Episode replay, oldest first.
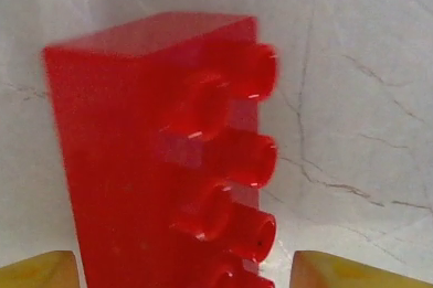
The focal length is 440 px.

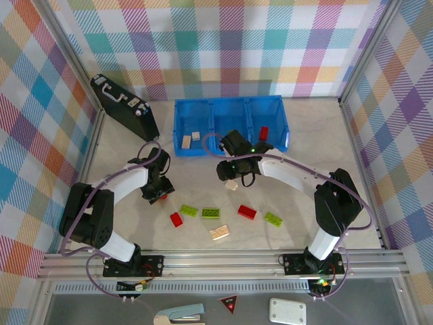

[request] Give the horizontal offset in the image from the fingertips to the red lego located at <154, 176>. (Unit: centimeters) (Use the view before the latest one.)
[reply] left: 0.5
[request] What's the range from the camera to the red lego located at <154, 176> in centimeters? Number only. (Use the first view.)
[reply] 6.7
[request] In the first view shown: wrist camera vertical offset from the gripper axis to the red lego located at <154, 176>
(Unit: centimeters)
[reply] up: 3.4
